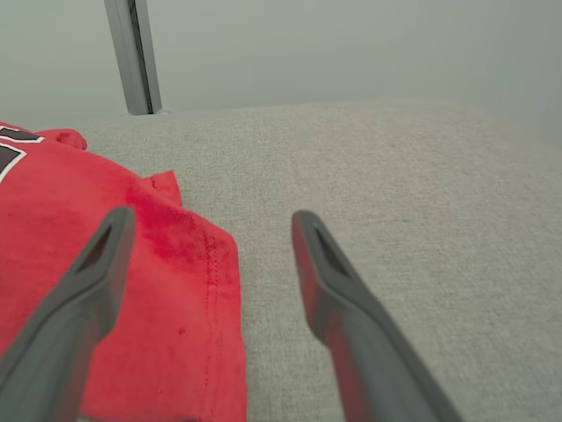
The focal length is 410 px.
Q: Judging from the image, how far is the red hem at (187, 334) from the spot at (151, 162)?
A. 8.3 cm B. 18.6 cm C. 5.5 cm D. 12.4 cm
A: B
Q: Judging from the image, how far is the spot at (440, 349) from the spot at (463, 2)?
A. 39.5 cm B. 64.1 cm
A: B
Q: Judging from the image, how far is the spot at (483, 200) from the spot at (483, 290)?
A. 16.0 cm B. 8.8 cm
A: B
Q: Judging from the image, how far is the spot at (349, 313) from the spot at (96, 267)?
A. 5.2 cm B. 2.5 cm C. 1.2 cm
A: A
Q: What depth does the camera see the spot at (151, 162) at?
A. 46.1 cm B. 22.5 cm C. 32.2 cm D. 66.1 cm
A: C
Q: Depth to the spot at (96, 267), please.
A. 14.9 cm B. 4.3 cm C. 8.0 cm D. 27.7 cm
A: C
